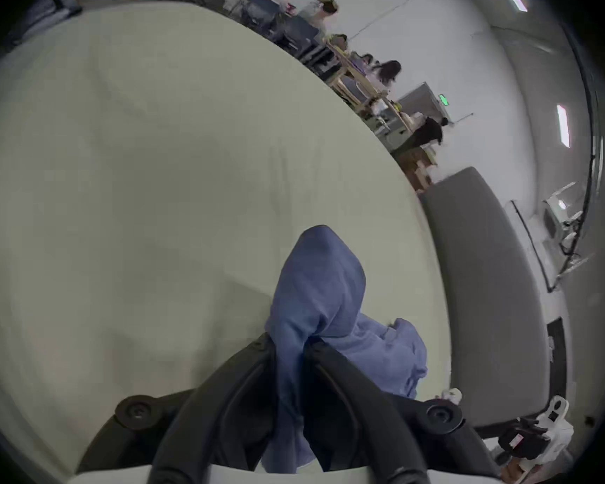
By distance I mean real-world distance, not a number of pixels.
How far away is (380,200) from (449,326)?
719mm

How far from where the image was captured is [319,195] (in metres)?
0.336

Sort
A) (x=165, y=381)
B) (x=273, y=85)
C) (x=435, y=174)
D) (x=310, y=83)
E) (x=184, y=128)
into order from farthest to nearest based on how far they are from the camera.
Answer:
(x=435, y=174), (x=310, y=83), (x=273, y=85), (x=184, y=128), (x=165, y=381)

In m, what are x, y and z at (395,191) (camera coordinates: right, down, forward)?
(0.382, -0.207, 0.755)

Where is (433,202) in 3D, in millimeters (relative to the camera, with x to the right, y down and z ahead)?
(885, -273, 1159)

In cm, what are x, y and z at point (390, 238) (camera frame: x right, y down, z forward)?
(23.6, -1.1, 50.2)

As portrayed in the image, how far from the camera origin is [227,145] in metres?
0.235

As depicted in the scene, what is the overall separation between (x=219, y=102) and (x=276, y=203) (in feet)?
0.680

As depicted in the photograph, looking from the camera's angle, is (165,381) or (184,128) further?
(184,128)

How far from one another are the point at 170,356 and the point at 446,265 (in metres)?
1.178

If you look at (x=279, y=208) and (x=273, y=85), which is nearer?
(x=279, y=208)

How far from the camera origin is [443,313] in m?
0.710

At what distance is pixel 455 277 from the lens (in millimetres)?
822

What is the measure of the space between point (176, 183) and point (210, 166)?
0.050 meters

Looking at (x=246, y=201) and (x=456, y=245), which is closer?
(x=246, y=201)

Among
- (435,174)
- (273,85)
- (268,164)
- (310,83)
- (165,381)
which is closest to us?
(165,381)

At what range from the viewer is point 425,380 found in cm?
39.6

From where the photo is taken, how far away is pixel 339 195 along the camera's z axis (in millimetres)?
390

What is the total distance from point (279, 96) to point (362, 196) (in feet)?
1.064

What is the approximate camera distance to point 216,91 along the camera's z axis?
10.31 inches

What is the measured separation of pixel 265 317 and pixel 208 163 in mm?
184

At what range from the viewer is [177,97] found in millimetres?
202

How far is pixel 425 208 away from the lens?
119.0 cm
